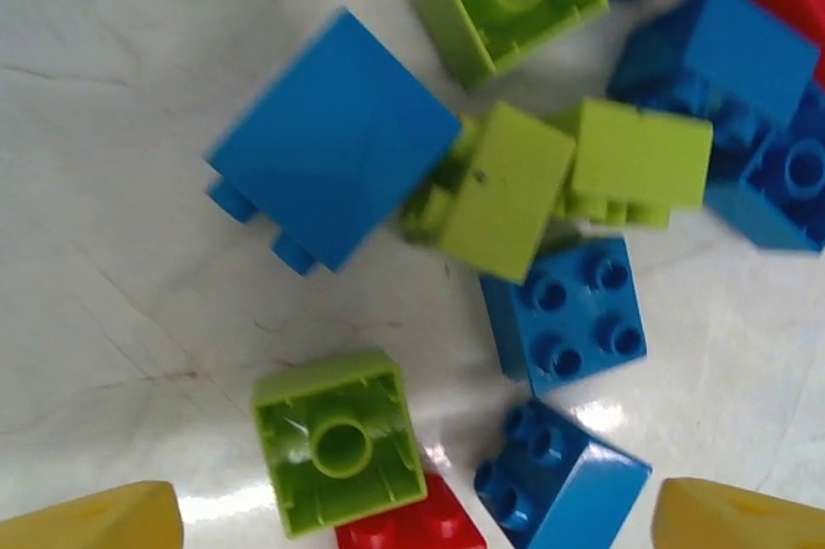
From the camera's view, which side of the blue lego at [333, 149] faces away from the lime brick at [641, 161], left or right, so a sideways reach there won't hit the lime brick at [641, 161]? left
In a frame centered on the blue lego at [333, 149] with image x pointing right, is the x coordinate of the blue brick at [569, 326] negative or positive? positive
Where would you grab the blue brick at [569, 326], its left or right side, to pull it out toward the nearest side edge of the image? right
